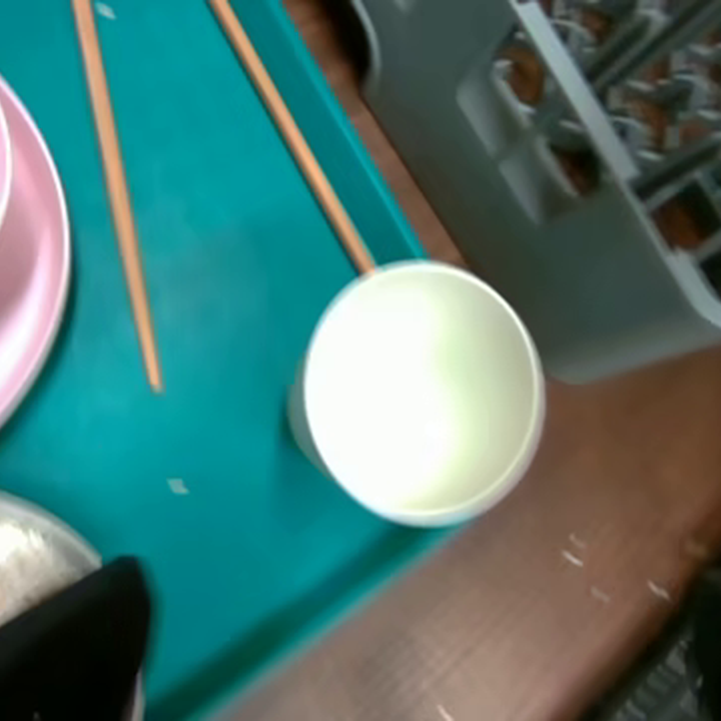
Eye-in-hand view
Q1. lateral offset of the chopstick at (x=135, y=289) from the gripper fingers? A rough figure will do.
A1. 0.11 meters left

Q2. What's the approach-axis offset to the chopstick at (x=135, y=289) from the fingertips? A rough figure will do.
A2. 0.16 meters

